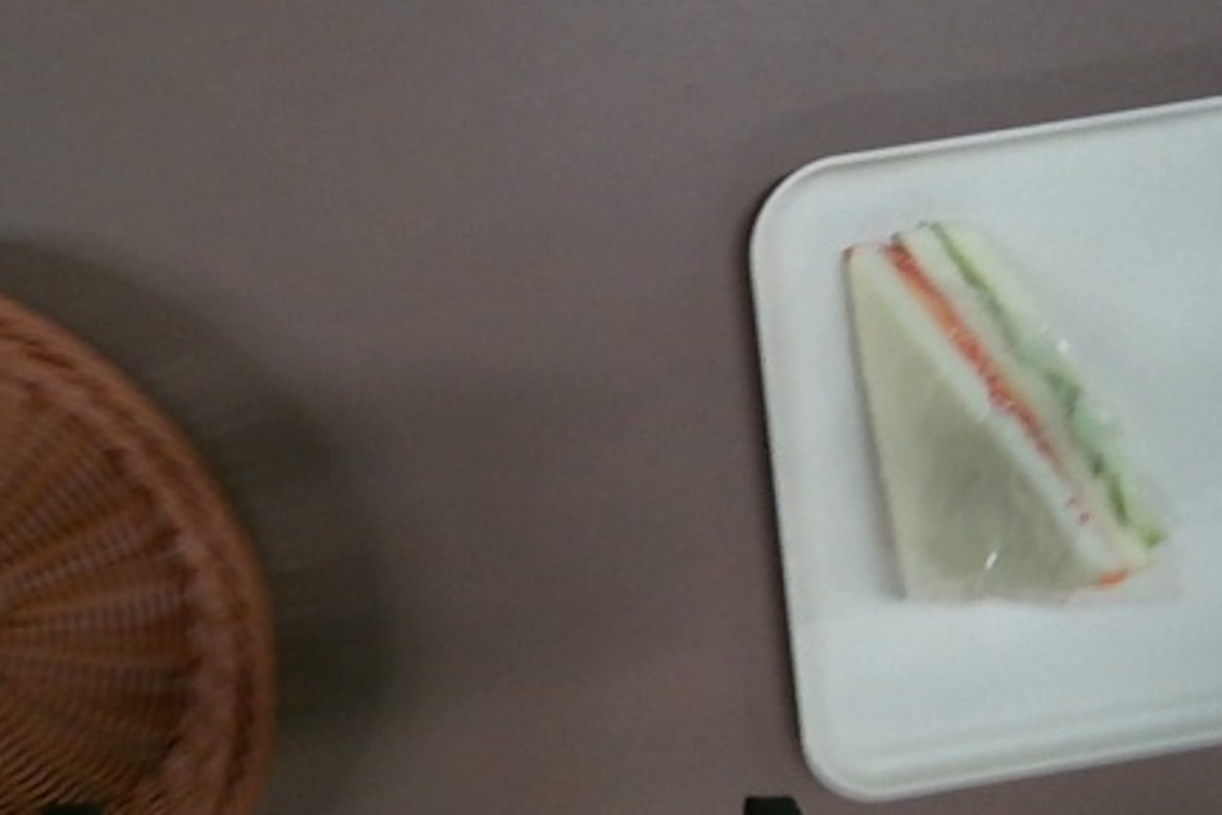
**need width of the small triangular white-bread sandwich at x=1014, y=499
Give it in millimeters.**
87mm.

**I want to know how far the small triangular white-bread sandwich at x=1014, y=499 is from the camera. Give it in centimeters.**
43.9cm.

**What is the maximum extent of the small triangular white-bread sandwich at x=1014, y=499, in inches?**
6.2in.

